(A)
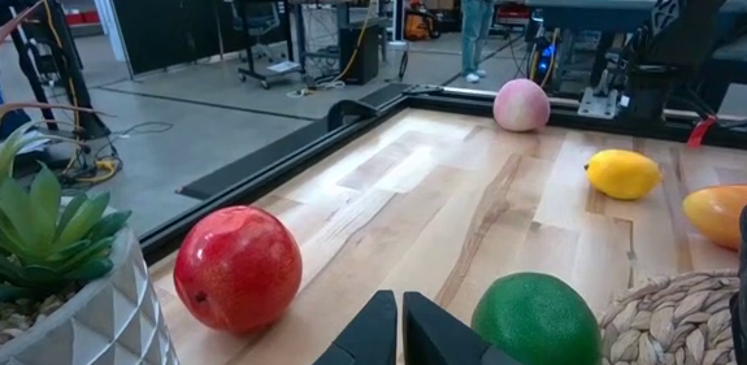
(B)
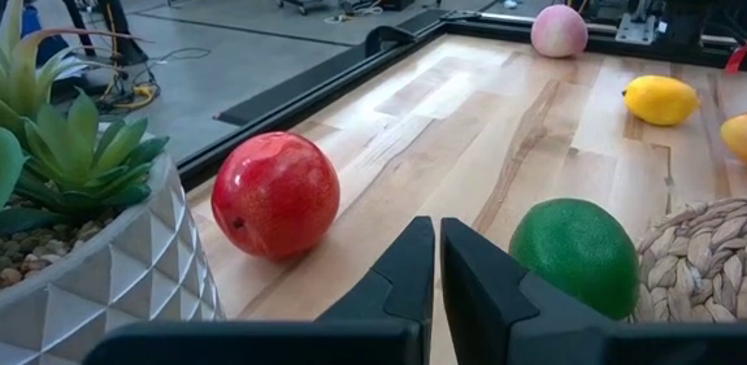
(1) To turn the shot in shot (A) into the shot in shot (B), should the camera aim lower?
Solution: yes
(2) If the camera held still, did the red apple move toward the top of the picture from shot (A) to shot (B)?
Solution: yes
